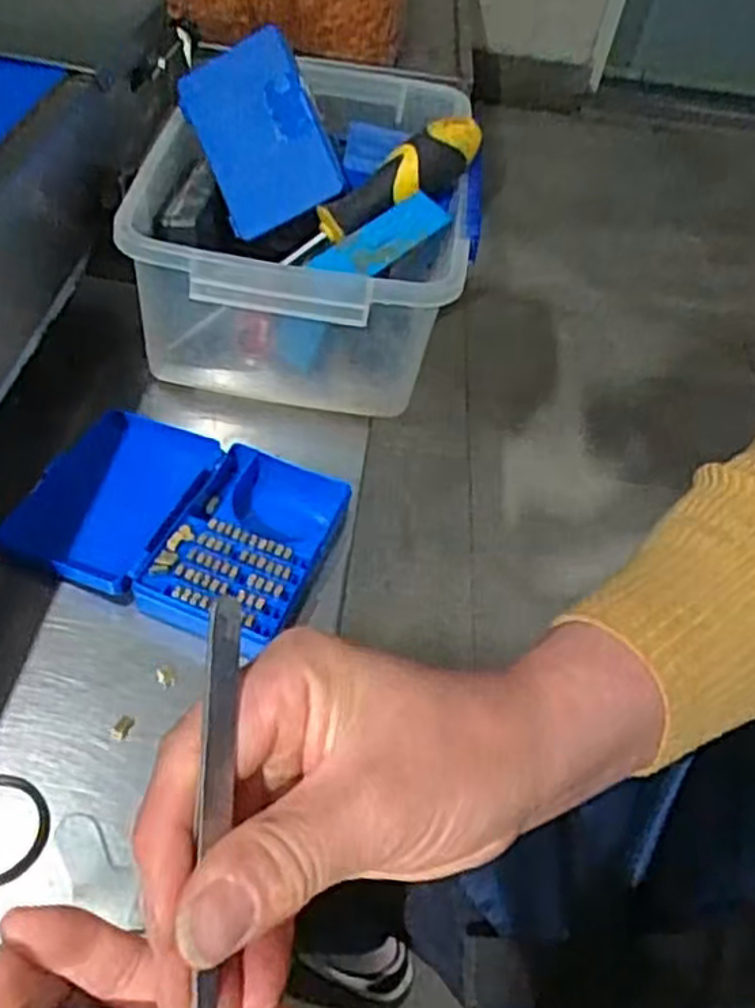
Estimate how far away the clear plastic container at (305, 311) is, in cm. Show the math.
Endpoints: (307, 60), (309, 411)
True span ≈ 21.8 cm
Span in the image = sqrt((309 - 307)^2 + (411 - 60)^2) = 351 px
Focal length ≈ 860 px
Distance from the camera = focal length * true span / span in the image = 860 * 21.8 / 351 = 53.4 cm
